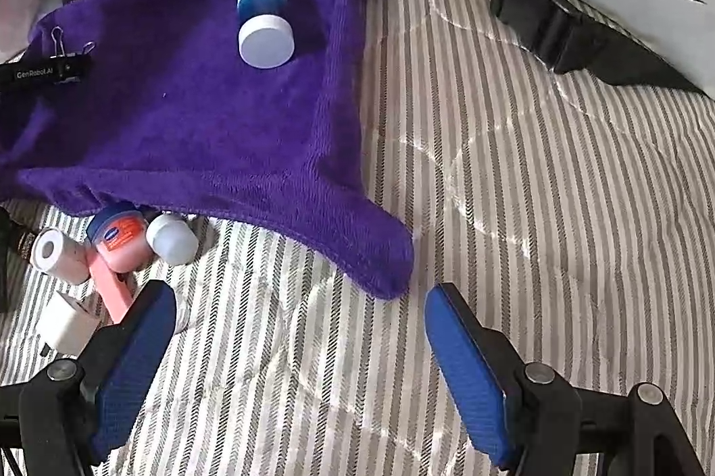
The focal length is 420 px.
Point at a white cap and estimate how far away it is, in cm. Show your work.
Location: (267, 44)
Edge pixels: (238, 41), (293, 41)
Apparent size = 293 − 238 = 55 px
True size ≈ 3.5 cm
Depth = focal length × true size / apparent size = 420 × 3.5 / 55 = 26.7 cm
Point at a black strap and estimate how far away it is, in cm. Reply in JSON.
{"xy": [553, 30], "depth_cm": 20.6}
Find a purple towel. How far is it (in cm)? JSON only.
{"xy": [170, 124], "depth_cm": 27.2}
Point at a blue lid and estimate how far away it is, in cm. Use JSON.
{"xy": [121, 206], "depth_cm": 23.0}
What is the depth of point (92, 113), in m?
0.304
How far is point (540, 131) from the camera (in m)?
0.207
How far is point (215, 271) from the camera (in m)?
0.215
